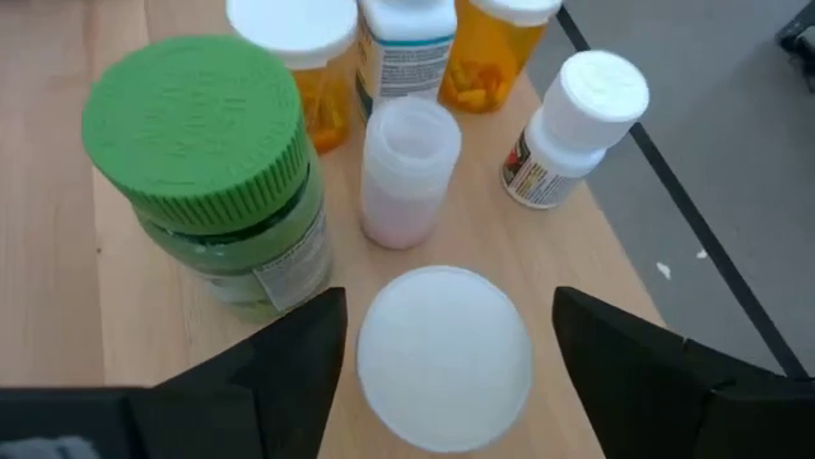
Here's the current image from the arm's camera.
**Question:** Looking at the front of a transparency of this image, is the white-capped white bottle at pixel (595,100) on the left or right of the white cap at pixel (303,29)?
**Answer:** right

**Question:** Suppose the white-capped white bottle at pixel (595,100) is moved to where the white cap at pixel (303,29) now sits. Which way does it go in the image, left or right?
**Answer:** left

